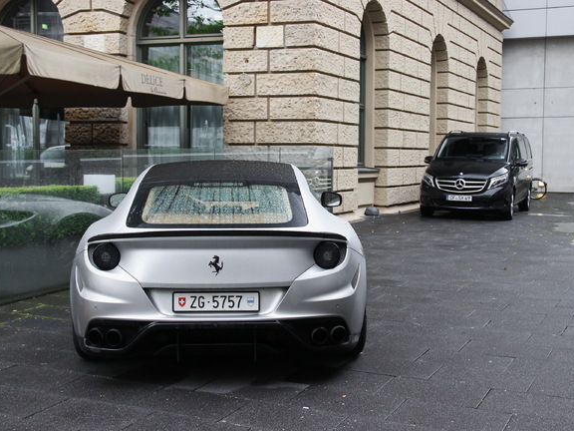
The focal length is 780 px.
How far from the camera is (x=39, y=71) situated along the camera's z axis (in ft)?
27.5

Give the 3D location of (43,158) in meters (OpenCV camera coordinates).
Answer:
(-2.39, -0.56, 7.62)

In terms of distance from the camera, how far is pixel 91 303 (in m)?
4.34

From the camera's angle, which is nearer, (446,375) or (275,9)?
(446,375)

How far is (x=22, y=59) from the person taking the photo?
8300mm

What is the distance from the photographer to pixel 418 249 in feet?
36.0

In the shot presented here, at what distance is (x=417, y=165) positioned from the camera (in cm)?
1897

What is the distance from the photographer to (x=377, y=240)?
1204cm

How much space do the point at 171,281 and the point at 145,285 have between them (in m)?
0.15

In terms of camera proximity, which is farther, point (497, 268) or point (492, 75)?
point (492, 75)

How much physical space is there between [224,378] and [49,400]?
102 cm

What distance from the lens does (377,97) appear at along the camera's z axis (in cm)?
1699

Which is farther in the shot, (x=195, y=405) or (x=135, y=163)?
(x=135, y=163)

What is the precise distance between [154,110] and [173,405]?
36.6ft

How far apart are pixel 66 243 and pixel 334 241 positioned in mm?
4123

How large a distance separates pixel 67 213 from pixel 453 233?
7441mm

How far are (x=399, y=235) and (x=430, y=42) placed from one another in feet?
26.6

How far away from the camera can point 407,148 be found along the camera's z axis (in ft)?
59.7

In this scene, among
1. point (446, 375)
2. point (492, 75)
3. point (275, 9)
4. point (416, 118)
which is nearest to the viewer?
point (446, 375)

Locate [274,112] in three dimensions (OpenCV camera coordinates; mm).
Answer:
(-213, -1766, 13327)

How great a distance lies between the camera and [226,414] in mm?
4017

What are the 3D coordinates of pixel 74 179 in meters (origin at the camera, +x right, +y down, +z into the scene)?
(-2.18, -0.37, 7.95)

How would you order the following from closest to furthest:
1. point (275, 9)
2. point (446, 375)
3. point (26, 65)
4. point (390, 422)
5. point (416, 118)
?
point (390, 422), point (446, 375), point (26, 65), point (275, 9), point (416, 118)
